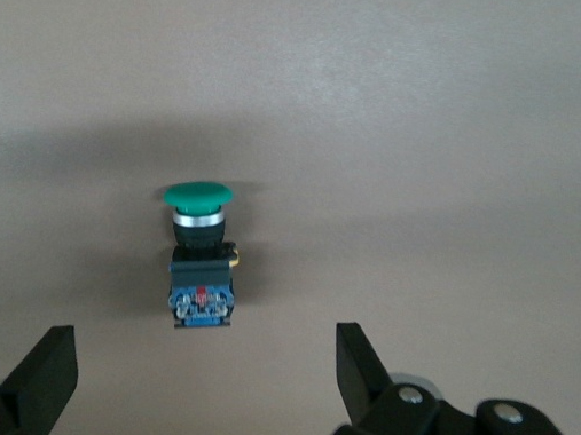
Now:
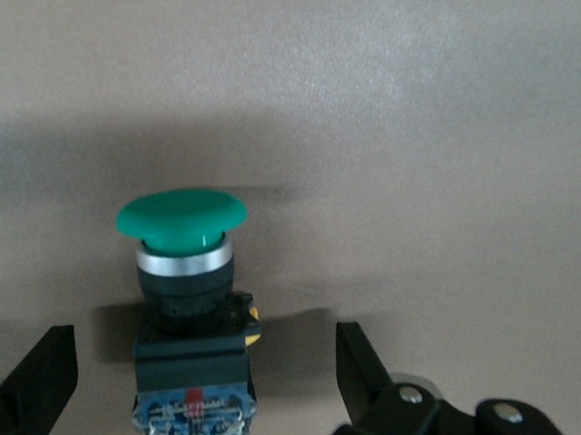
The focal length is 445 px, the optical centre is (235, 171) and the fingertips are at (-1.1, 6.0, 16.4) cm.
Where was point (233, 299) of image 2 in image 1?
[224, 243]
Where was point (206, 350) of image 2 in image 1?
[208, 267]
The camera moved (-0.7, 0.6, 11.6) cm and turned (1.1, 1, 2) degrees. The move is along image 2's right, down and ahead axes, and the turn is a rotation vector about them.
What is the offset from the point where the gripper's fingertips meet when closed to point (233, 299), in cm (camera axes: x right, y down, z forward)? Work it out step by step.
In image 1: (224, 243)
Lens distortion: small
With the camera's turn undone = (224, 243) rotated by (-1.1, -1, -2) degrees = (219, 252)
Parallax in y = 252 - 299 = -47 px
Pixels from centre = 252 - 171 = 81 px
Depth = (focal length * move down - pixels from centre * move ahead) / parallax = (445 * 0.6 - 81 * 11.6) / (-47) = (267 - 939.6) / (-47) = -672.6 / (-47) = 14.3 cm
Right of the camera = (x - centre x) * depth / focal length = (233 - 235) * 14.3 / 445 = -0.1 cm
Down from the camera = (y - centre y) * depth / focal length = (299 - 171) * 14.3 / 445 = 4.1 cm
From the fingertips = (right, down, depth) - fingertips = (-0.1, 4.1, 14.3) - (-1.1, 6.0, 16.4) = (1.0, -1.9, -2.1) cm
If I closed now, would that point be between the fingertips? no
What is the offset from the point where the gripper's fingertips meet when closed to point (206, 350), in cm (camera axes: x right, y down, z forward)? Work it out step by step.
In image 1: (208, 267)
Lens distortion: small
With the camera's turn undone = (208, 267) rotated by (-1.1, -1, -2) degrees = (204, 277)
Parallax in y = 277 - 350 = -73 px
Pixels from centre = 277 - 171 = 106 px
Depth = (focal length * move down - pixels from centre * move ahead) / parallax = (445 * 0.6 - 106 * 11.6) / (-73) = (267 - 1229.6) / (-73) = -962.6 / (-73) = 13.2 cm
Right of the camera = (x - centre x) * depth / focal length = (206 - 235) * 13.2 / 445 = -0.9 cm
Down from the camera = (y - centre y) * depth / focal length = (350 - 171) * 13.2 / 445 = 5.3 cm
From the fingertips = (right, down, depth) - fingertips = (-0.9, 5.3, 13.2) - (-1.1, 6.0, 16.4) = (0.2, -0.7, -3.2) cm
If I closed now, would that point be between the fingertips? maybe
